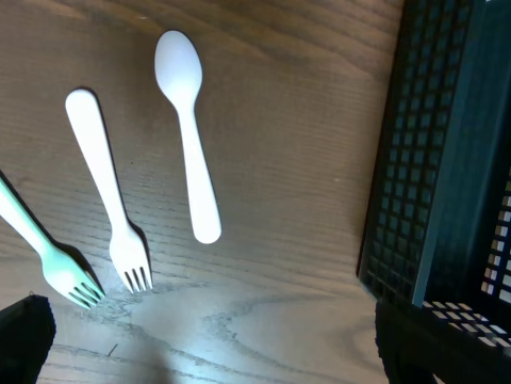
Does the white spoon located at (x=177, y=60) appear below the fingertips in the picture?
no
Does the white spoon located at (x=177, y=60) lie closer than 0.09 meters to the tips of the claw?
no
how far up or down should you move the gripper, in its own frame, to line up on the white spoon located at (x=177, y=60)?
0.048 meters up
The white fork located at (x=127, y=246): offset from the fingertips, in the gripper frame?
0.063 meters to the left / 0.084 meters down / 0.152 meters forward
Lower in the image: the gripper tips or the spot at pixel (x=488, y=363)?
the spot at pixel (x=488, y=363)
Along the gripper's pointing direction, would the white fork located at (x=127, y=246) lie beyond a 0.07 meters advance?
yes
